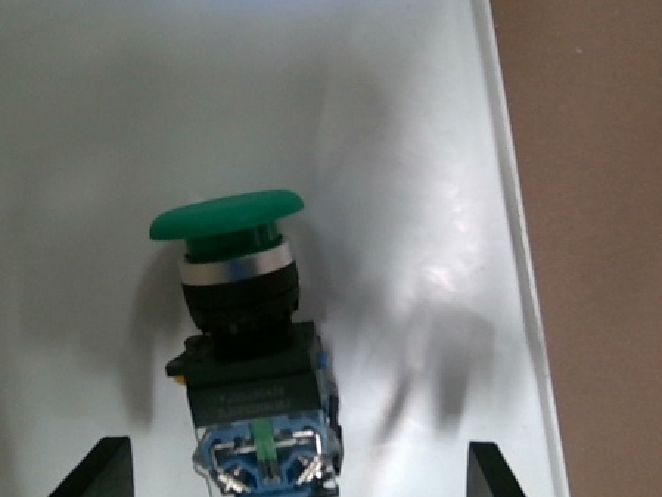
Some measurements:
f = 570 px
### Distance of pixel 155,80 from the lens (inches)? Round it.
Maybe 6 inches.

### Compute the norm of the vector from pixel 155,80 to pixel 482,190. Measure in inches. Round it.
I'd say 4 inches.

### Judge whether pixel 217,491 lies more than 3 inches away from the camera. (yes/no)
yes

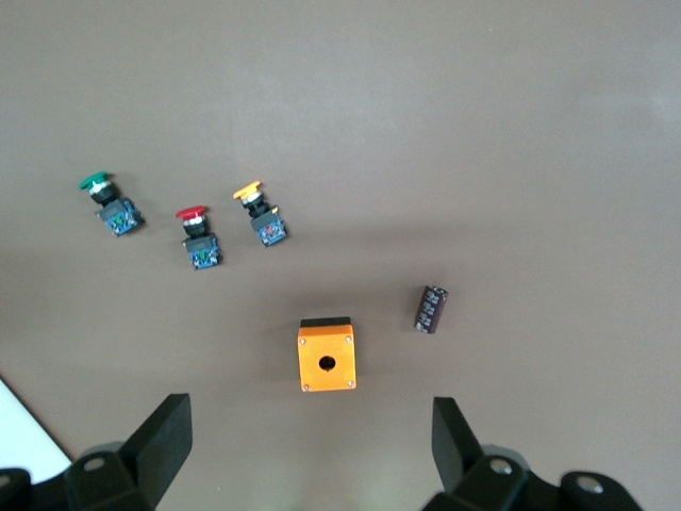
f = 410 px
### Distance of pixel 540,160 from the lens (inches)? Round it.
Maybe 22 inches.

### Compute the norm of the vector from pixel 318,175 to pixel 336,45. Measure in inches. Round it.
I'd say 6 inches.

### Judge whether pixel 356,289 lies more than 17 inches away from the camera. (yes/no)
yes

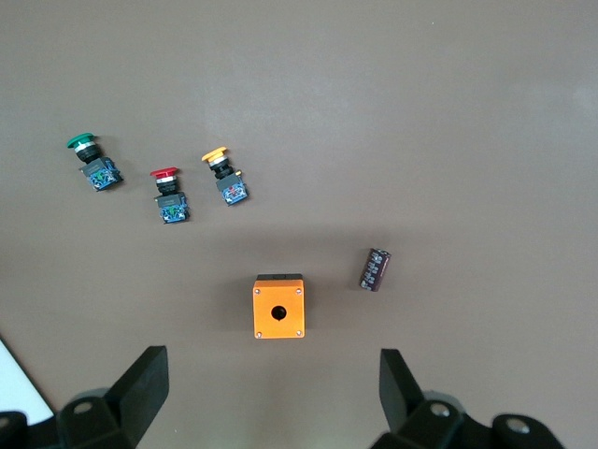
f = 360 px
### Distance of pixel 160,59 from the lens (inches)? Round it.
Maybe 20 inches.

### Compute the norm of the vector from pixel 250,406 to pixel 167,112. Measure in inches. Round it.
I'd say 19 inches.

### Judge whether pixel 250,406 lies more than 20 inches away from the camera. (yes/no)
yes

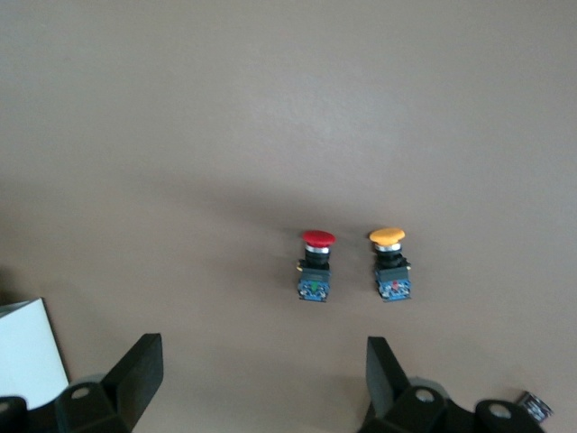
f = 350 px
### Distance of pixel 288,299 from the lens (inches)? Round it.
Maybe 17 inches.

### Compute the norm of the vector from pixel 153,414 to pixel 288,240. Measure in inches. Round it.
I'd say 12 inches.

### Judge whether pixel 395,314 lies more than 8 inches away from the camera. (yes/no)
yes

